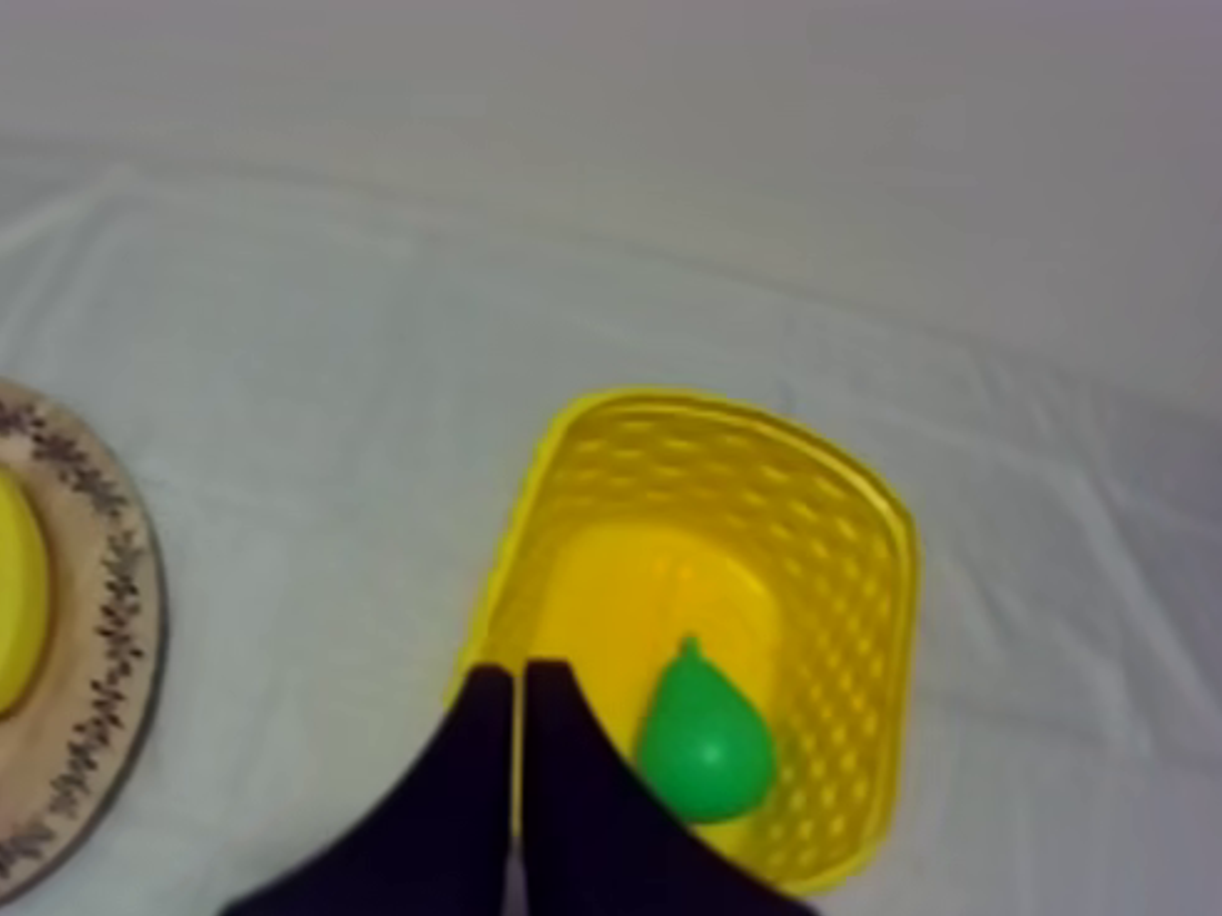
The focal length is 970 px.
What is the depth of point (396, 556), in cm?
47.9
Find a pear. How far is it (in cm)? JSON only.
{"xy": [705, 740], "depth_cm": 40.9}
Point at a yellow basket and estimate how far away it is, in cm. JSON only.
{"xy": [864, 536], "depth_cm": 43.9}
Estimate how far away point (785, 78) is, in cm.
50.0
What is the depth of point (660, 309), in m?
0.580
